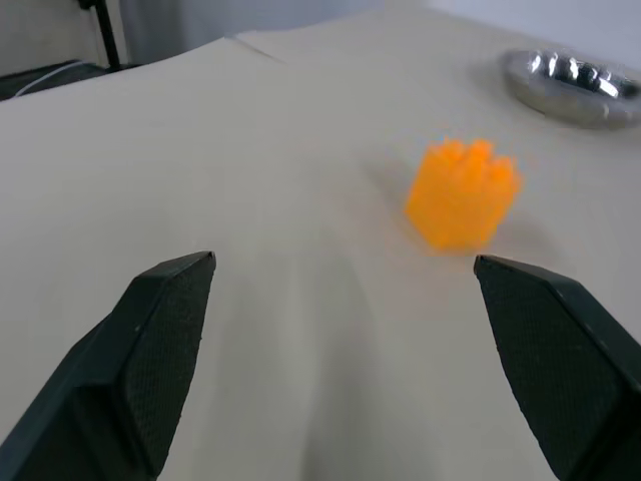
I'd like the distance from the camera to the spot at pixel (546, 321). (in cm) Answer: 7.3 centimetres, roughly.
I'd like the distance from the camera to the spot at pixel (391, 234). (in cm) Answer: 21.9 centimetres, roughly.
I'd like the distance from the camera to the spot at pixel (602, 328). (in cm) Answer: 6.5 centimetres, roughly.
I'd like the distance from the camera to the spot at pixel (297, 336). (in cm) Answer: 16.7 centimetres, roughly.
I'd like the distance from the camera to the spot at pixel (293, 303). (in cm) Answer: 17.9 centimetres, roughly.
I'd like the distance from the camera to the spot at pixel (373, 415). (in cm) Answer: 14.4 centimetres, roughly.
